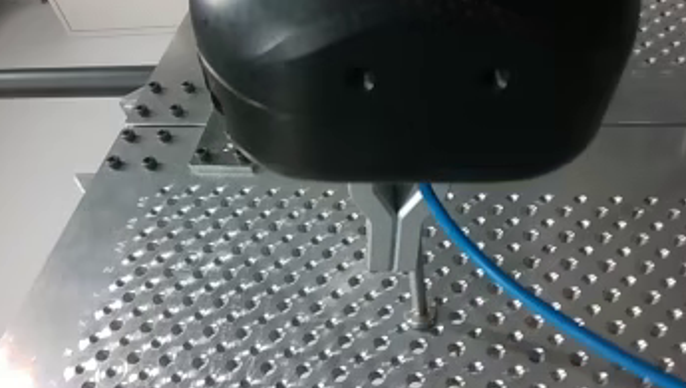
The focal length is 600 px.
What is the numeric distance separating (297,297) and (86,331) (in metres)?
0.13

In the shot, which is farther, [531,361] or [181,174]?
[181,174]

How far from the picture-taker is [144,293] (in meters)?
0.37

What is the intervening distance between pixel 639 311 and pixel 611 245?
0.143ft

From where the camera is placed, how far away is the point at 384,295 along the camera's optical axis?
1.133 ft

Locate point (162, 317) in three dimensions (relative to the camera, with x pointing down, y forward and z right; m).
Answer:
(0.074, 0.359, -0.108)

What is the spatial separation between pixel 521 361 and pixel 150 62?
1.75m

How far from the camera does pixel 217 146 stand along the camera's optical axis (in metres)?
0.45

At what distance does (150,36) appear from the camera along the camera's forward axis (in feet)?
6.37

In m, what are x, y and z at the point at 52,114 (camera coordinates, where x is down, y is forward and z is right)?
(-0.226, 1.757, -0.830)

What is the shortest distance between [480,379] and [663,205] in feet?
0.52

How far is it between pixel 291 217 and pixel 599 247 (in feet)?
0.62

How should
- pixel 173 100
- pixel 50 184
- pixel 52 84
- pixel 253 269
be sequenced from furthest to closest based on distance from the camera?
pixel 50 184
pixel 52 84
pixel 173 100
pixel 253 269

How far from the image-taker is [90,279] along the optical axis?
38.8 centimetres

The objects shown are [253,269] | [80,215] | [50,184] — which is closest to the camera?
[253,269]

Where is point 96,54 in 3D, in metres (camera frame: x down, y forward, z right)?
(-0.432, 1.922, -0.767)

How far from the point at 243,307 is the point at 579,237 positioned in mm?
202

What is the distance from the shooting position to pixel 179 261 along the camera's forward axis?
0.39 meters

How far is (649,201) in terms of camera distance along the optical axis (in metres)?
0.36

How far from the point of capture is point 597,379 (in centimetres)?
29.3

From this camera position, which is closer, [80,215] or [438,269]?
[438,269]

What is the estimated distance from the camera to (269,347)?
0.33m

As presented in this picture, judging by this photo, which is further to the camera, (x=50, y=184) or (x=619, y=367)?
(x=50, y=184)
